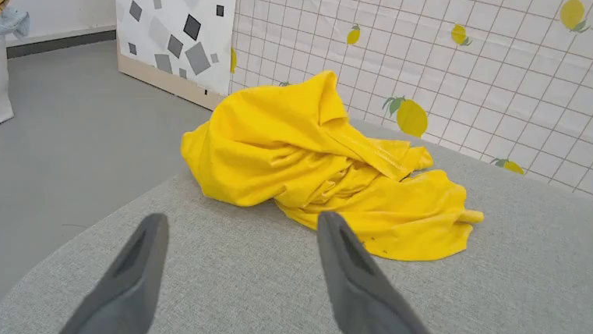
the surface at (291, 230) distance from lens:
31.4 cm
the surface at (22, 325) camera distance:
22.1 cm
the surface at (397, 171) depth from viewpoint:
34.1 cm
the surface at (234, 204) range from camera:
31.5 cm
the surface at (231, 22) behind the surface at (199, 241) (depth):
87.3 cm
depth reading for the surface at (155, 241):
9.0 cm
